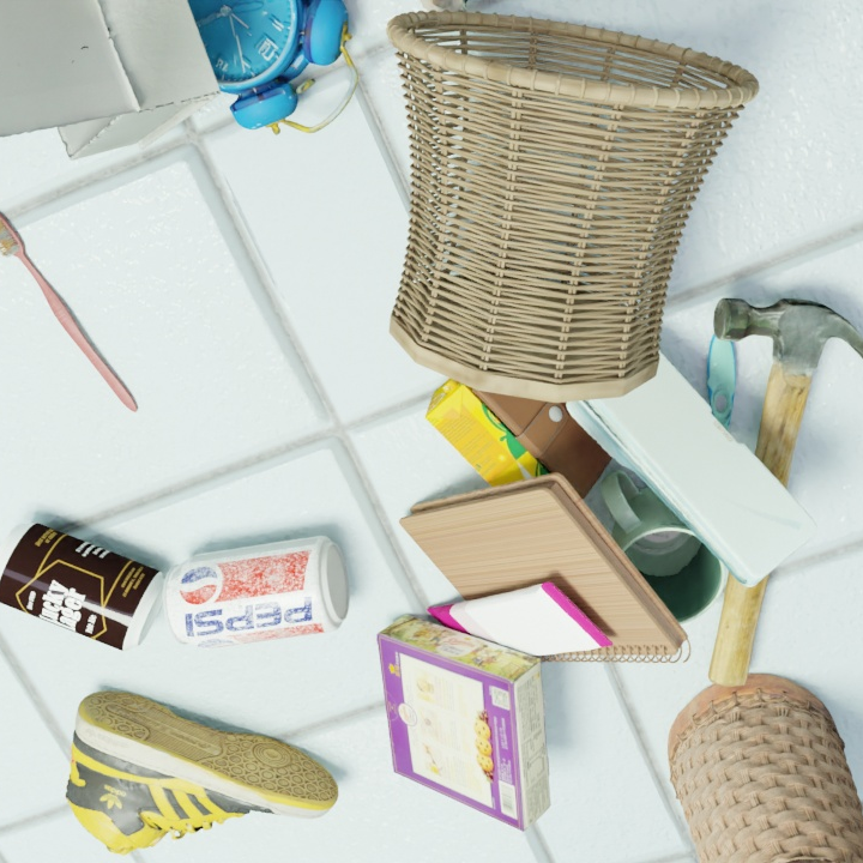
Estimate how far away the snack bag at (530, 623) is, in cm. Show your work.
Edge pixels: (429, 609), (611, 645)
Physical size ≈ 14.7 cm
Size in the image = sqrt((611 - 429)^2 + (645 - 609)^2) = 186 px
Focal length ≈ 1100 px
Depth = focal length * physical size / size in the image = 1100 * 14.7 / 186 = 86.9 cm
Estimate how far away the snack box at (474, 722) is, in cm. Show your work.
Edge pixels: (397, 619), (524, 828)
Physical size ≈ 20.4 cm
Size in the image = sqrt((524 - 397)^2 + (828 - 619)^2) = 245 px
Depth = focal length * physical size / size in the image = 1100 * 20.4 / 245 = 91.6 cm
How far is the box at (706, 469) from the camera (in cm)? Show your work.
Edge pixels: (595, 398), (761, 580)
Physical size ≈ 17.8 cm
Size in the image = sqrt((761 - 595)^2 + (580 - 398)^2) = 246 px
Depth = focal length * physical size / size in the image = 1100 * 17.8 / 246 = 79.6 cm
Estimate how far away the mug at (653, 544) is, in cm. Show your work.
Edge pixels: (606, 473), (709, 605)
Physical size ≈ 13.0 cm
Size in the image = sqrt((709 - 606)^2 + (605 - 473)^2) = 167 px
Depth = focal length * physical size / size in the image = 1100 * 13.0 / 167 = 85.6 cm
